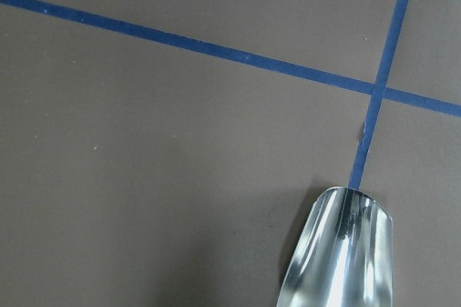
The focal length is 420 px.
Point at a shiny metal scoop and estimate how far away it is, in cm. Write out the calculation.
Location: (336, 291)
Opposite edges: (291, 261), (391, 261)
Size in pixels = 391 - 291 = 100 px
Real size ≈ 8.8 cm
Depth = focal length * real size / size in pixels = 420 * 8.8 / 100 = 37.0 cm
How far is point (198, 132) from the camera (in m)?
0.36
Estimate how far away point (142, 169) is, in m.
0.36
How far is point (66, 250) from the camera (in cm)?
35.9
